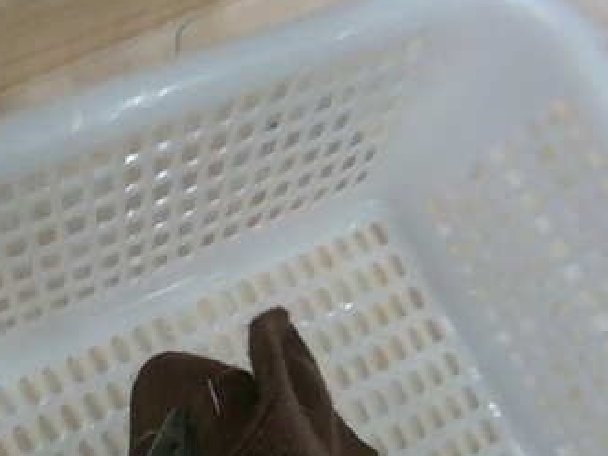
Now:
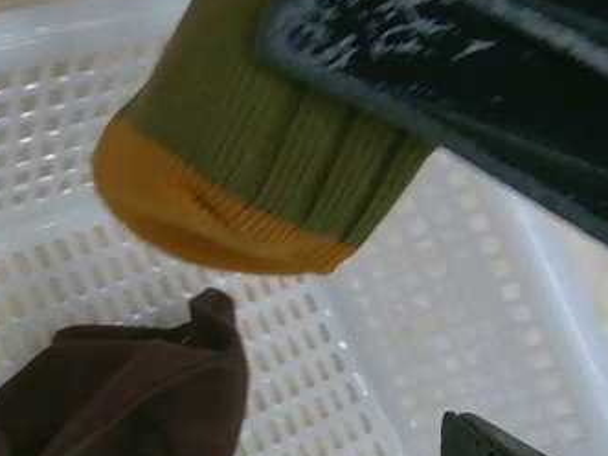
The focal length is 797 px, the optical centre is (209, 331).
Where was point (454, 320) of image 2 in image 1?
out of view
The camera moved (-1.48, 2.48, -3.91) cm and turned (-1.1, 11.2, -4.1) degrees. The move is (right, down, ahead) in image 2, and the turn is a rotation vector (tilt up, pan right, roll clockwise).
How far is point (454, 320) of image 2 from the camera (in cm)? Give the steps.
Same point in image 1: out of view, so can't triangulate
Estimated depth ~ 34.8 cm
